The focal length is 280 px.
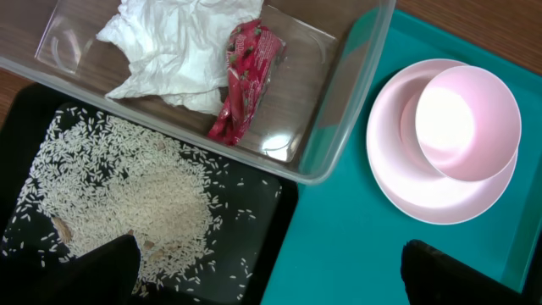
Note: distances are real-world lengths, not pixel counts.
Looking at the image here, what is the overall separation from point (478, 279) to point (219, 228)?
0.260 metres

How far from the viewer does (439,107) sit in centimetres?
32.8

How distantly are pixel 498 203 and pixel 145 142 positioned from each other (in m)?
0.424

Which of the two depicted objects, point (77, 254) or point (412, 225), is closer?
point (77, 254)

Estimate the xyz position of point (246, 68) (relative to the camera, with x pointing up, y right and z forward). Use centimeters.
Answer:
(7.9, -2.4, 25.7)

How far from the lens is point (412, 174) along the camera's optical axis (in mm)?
322

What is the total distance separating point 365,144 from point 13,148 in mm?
371

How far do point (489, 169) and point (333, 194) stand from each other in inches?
6.80

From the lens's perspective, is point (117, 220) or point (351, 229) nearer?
point (117, 220)

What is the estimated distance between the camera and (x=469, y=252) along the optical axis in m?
0.332

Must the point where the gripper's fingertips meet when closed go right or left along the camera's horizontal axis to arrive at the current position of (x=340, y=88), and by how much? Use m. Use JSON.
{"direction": "right", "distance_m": 0.066}

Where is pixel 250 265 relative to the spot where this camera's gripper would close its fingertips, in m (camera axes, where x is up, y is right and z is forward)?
(-0.090, -0.023, 0.206)

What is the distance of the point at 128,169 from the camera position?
286 millimetres

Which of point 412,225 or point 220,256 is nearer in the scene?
point 220,256

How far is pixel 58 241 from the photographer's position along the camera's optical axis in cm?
27.9

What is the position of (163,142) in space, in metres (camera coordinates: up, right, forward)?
(0.011, -0.114, 0.290)

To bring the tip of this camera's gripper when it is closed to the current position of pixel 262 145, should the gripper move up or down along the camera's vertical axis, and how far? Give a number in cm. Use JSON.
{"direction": "up", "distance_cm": 4.3}

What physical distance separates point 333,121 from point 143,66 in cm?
18.5

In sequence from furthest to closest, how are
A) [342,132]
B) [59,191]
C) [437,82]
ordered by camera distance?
[437,82] > [59,191] > [342,132]

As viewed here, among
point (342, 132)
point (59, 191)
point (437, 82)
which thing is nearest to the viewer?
point (342, 132)

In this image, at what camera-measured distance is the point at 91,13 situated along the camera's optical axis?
0.287 m

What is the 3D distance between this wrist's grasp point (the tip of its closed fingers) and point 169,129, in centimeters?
15.1

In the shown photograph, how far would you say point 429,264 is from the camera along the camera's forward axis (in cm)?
8.0

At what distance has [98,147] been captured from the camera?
283mm

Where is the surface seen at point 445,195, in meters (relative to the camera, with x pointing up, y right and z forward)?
(-0.050, 0.207, 0.325)

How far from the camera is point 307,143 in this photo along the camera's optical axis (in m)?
0.301

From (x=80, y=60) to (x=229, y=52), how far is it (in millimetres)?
160
